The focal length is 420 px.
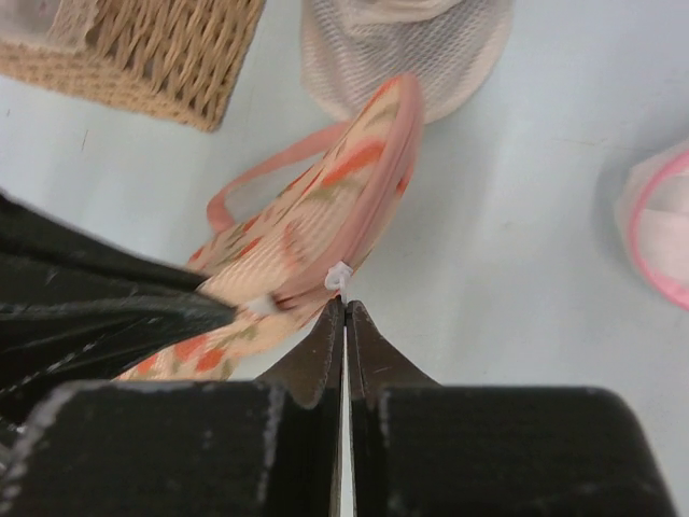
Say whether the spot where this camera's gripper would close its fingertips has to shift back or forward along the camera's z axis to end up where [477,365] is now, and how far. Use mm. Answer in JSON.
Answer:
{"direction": "forward", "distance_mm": 145}

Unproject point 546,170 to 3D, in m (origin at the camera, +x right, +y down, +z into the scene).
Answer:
(0.139, -0.064, 0.295)

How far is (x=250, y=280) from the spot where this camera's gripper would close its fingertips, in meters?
0.036

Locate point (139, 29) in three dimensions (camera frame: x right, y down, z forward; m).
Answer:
(-0.149, -0.164, 0.295)

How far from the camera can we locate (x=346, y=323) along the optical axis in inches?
4.66

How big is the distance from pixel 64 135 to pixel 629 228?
53.9 centimetres

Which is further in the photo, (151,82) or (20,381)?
(151,82)

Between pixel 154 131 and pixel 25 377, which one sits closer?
pixel 25 377

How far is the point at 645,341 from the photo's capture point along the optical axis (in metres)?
0.264

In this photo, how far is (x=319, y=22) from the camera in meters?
0.319

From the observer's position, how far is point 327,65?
32.9 cm

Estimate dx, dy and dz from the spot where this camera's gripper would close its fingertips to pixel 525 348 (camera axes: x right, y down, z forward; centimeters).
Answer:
(12.2, 4.2, 13.6)

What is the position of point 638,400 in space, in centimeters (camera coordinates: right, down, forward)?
(18.2, 8.7, 26.1)

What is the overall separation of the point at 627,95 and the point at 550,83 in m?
0.050

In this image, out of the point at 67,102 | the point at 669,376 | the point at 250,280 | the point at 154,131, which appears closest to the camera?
the point at 250,280

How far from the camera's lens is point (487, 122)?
0.313 metres

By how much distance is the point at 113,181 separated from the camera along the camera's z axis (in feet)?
1.405

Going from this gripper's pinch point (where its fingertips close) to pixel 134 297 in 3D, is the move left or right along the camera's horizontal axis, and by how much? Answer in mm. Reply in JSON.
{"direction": "left", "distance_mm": 68}

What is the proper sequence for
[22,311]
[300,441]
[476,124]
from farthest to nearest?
1. [476,124]
2. [22,311]
3. [300,441]

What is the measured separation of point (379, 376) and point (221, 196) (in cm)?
33.5

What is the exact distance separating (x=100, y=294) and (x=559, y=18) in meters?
0.346

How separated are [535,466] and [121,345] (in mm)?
152

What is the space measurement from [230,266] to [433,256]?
190 millimetres

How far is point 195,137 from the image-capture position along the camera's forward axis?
400 millimetres

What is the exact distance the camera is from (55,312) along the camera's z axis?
122 mm

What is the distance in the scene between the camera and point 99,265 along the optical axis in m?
0.131

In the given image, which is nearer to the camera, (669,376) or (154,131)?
(669,376)
